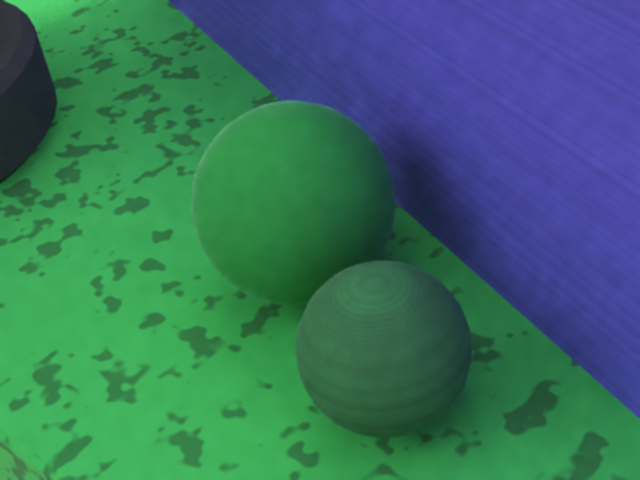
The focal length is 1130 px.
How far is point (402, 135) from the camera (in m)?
0.33
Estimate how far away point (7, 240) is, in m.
0.37
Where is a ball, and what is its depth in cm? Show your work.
Pixel: (383, 349)
Edges: (366, 262), (401, 435)
Size in pixels = √((401 − 366)² + (435 − 262)²) = 177 px
True size ≈ 4.1 cm
Distance from the camera = focal length × true size / size in pixels = 1130 × 4.1 / 177 = 26.2 cm
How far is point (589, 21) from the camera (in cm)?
22.7
